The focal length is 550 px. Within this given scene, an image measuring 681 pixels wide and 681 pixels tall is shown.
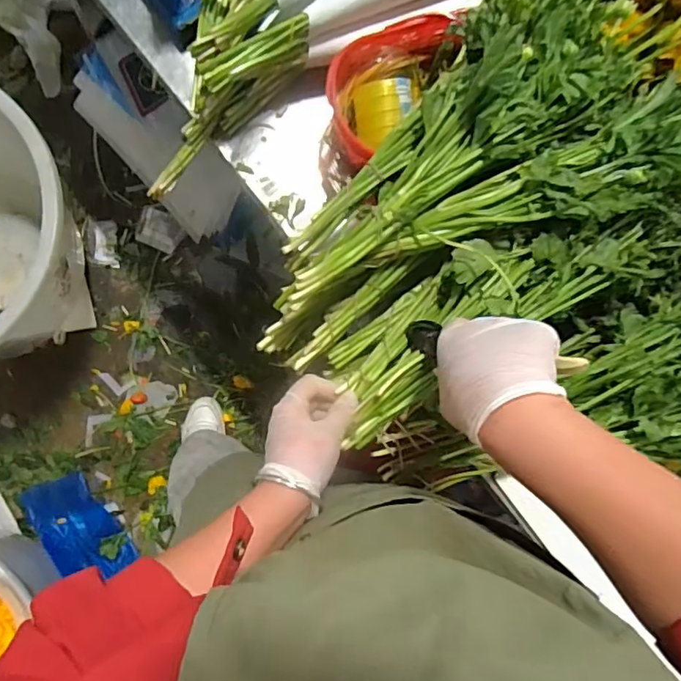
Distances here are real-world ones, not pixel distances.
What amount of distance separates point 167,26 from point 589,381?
605 mm

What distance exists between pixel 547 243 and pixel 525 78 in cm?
14.1

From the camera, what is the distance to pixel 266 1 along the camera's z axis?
564 millimetres

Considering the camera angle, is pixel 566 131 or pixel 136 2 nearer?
pixel 566 131

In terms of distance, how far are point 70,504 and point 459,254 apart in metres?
1.124

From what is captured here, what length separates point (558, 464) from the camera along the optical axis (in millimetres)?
336

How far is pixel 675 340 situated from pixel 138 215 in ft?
4.005

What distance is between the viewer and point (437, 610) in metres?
0.233

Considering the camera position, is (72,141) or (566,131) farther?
(72,141)

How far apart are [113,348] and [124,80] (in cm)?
61.9

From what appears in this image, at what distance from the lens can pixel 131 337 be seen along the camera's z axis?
1.328 metres

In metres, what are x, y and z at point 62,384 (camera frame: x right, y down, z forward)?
(-0.696, 0.109, 1.303)

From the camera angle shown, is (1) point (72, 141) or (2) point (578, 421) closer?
(2) point (578, 421)

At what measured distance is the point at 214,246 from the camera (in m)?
1.368

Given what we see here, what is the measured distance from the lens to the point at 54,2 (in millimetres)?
1361

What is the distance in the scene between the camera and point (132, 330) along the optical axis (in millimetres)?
1327

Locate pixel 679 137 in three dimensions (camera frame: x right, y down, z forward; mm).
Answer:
(270, -164, 488)

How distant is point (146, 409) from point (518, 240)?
1.039 meters

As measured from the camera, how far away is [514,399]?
352mm

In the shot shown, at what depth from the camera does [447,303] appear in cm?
54.6

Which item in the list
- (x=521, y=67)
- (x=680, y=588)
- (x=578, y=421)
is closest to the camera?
(x=680, y=588)

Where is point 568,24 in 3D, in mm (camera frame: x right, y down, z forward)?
(186, -263, 492)

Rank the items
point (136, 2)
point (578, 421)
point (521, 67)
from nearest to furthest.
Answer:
point (578, 421), point (521, 67), point (136, 2)
